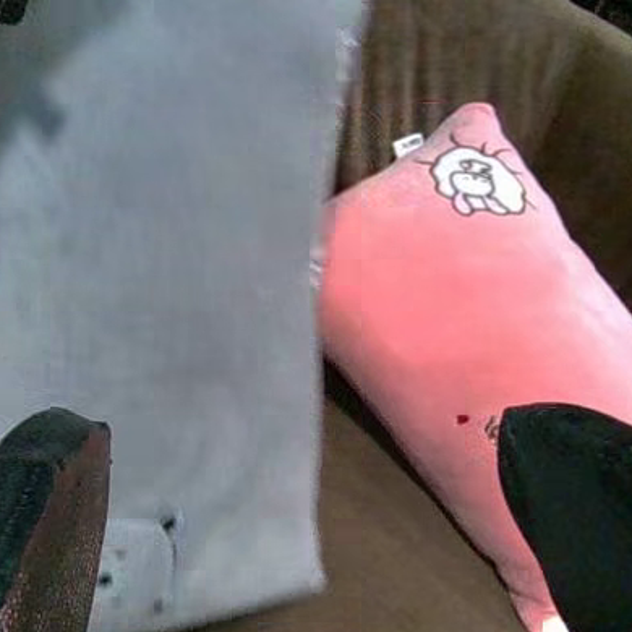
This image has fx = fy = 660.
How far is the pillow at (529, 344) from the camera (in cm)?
50.8
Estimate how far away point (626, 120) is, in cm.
59.0
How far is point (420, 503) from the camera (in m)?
0.52
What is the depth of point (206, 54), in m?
0.33
